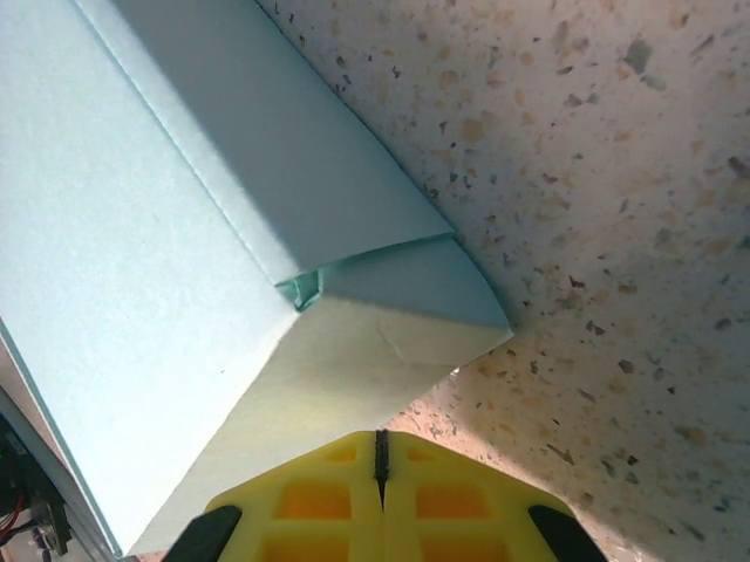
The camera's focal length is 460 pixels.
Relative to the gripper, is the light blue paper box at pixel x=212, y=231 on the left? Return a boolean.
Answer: true
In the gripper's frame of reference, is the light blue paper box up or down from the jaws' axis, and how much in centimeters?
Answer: 5.0 up
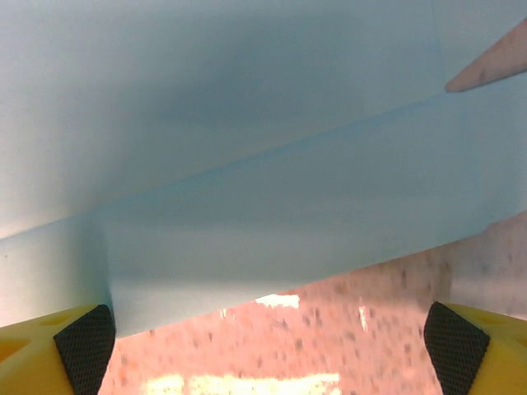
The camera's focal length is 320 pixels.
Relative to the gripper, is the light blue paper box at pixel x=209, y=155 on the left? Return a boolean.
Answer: true
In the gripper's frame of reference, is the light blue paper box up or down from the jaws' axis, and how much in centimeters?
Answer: 4.4 up
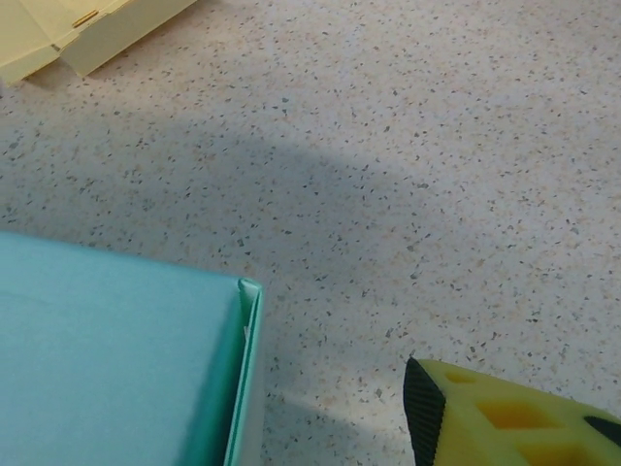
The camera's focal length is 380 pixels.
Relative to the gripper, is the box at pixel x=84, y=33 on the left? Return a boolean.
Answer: true
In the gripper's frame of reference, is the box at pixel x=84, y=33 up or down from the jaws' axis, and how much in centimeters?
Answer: 8.1 up
